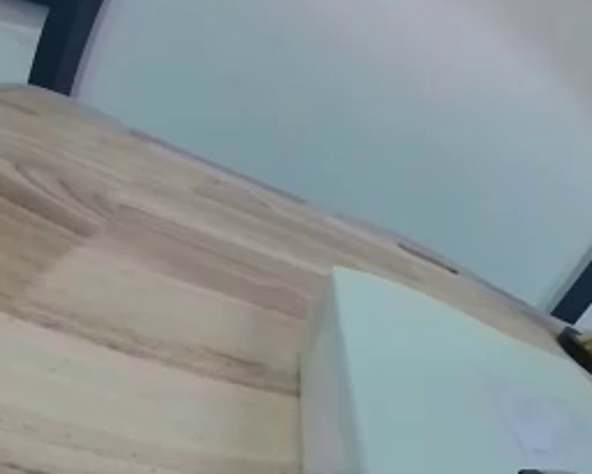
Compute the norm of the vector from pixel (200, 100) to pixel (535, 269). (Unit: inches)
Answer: 41.8 inches
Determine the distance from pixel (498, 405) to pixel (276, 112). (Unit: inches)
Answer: 32.2 inches
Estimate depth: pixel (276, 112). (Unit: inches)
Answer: 32.9 inches
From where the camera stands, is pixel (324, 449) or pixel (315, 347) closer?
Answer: pixel (324, 449)
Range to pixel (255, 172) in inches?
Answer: 34.8 inches
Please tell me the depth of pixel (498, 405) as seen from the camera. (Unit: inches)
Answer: 4.2 inches
